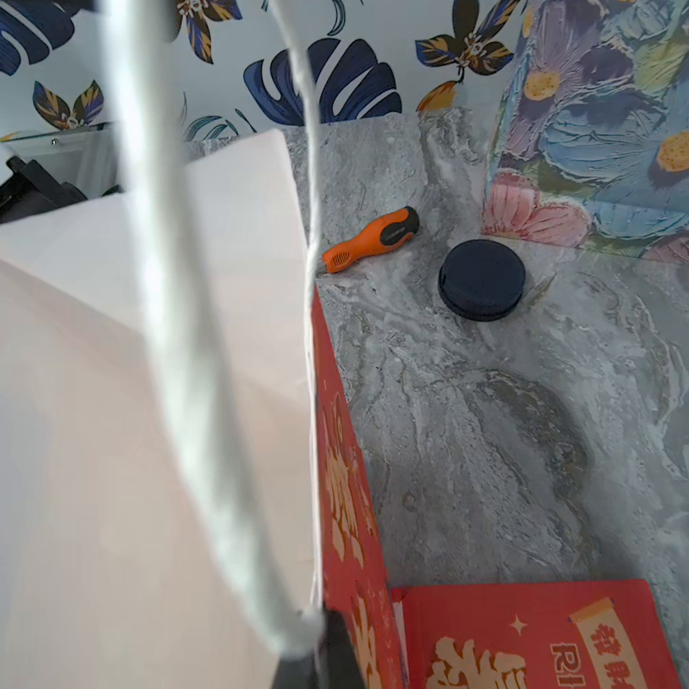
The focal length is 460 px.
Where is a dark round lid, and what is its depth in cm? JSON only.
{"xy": [480, 283], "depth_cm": 44.4}
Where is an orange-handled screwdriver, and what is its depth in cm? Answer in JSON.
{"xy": [392, 228], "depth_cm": 47.7}
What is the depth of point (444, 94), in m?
0.656
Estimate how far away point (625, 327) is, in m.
0.436
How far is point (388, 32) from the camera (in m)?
0.584
